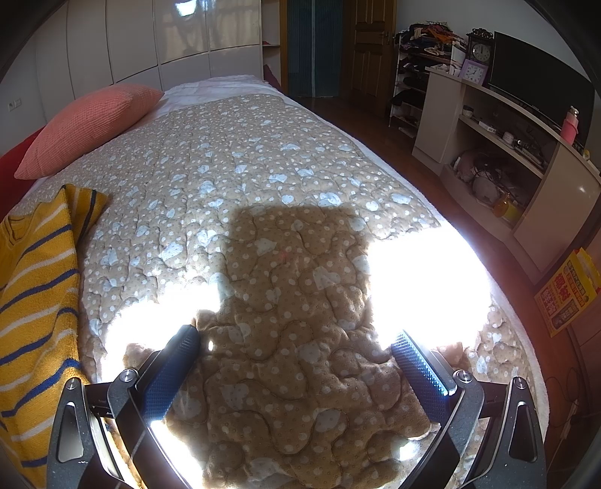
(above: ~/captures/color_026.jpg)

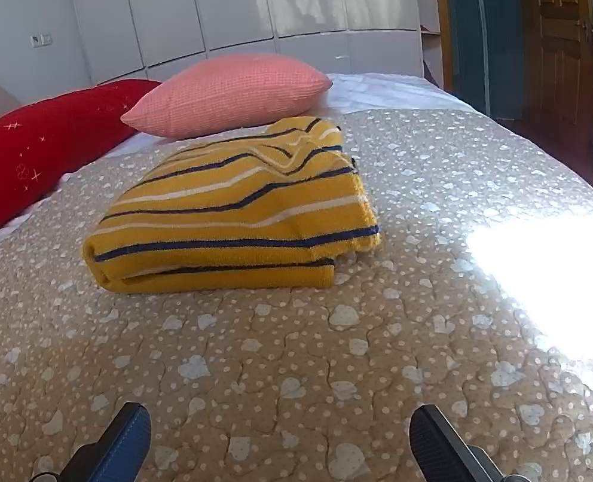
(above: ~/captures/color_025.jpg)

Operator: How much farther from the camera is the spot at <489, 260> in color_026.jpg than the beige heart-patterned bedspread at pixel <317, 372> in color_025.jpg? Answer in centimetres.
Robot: 59.0cm.
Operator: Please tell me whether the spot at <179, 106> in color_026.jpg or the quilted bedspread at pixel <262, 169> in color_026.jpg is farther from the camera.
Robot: The spot at <179, 106> in color_026.jpg.
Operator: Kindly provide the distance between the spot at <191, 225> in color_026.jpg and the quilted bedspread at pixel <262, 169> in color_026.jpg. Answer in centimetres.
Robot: 8.4cm.
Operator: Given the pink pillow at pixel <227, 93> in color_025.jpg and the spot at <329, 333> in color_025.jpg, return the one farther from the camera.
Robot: The pink pillow at pixel <227, 93> in color_025.jpg.
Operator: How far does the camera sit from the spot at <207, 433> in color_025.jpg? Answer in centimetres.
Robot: 15.5cm.
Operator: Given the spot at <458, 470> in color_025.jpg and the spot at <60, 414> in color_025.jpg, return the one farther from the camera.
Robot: The spot at <60, 414> in color_025.jpg.
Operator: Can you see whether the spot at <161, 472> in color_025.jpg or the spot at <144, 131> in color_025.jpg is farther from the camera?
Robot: The spot at <144, 131> in color_025.jpg.
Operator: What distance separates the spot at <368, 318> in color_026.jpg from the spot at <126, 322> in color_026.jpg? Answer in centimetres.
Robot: 13.5cm.
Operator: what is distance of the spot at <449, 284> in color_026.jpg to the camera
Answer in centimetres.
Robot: 12.0cm.
